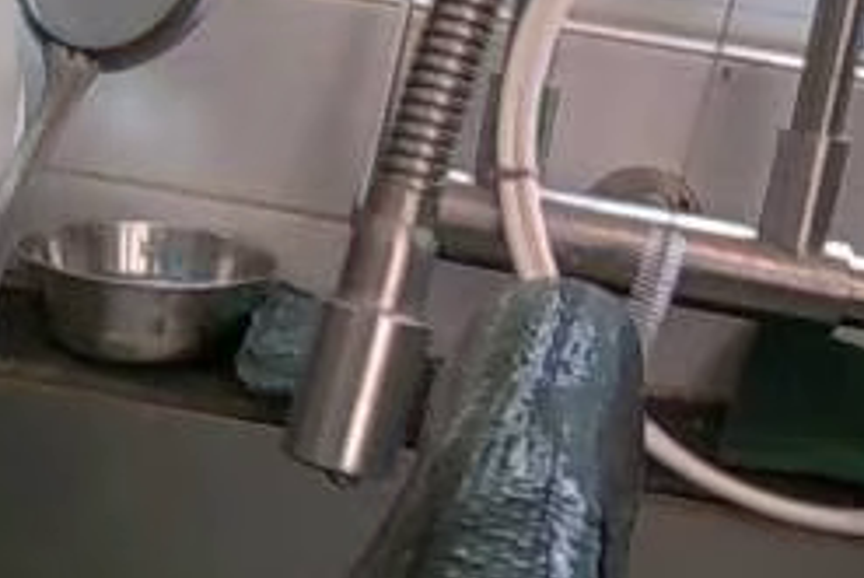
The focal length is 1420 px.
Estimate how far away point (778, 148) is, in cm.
44.7
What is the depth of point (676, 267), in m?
0.418
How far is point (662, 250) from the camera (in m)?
0.424
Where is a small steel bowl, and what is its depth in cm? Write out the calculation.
Pixel: (141, 292)
Endpoints: (40, 292), (264, 292)
Span in pixels = 264 - 40 = 224 px
Real span ≈ 7.1 cm
Distance from the camera = focal length · real span / span in pixels = 1420 · 7.1 / 224 = 45.0 cm
